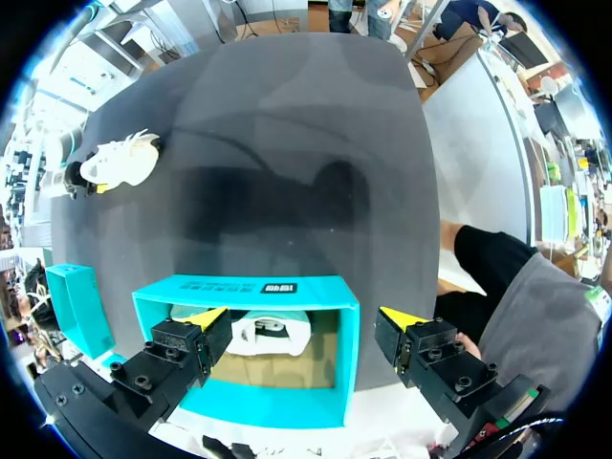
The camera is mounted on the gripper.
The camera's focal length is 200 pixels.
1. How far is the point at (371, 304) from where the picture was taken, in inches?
~15.2 inches
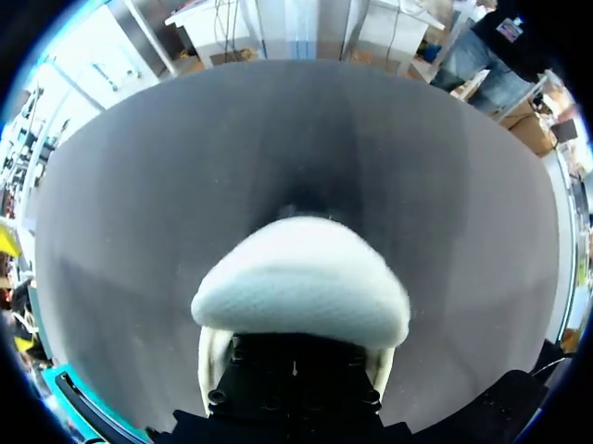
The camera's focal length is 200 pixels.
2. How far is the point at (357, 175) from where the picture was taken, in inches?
~6.1 inches
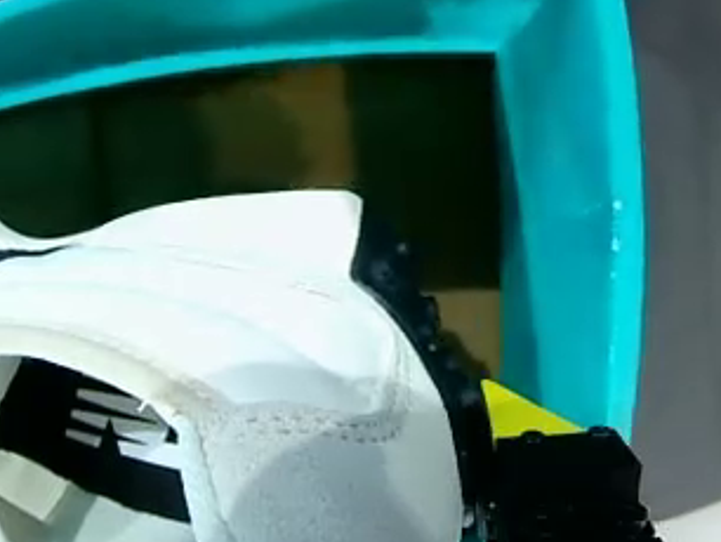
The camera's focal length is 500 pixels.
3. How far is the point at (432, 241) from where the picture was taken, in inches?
~9.4 inches
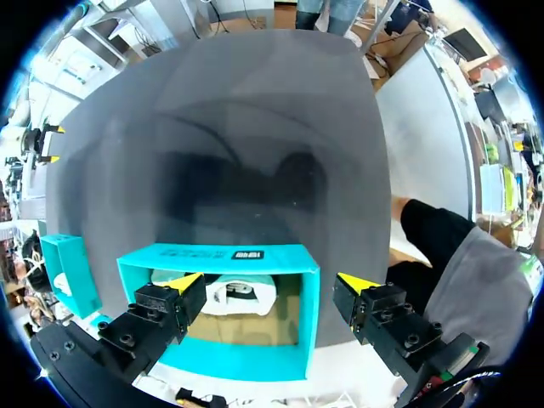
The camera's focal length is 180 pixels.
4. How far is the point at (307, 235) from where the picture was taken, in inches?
~15.0 inches
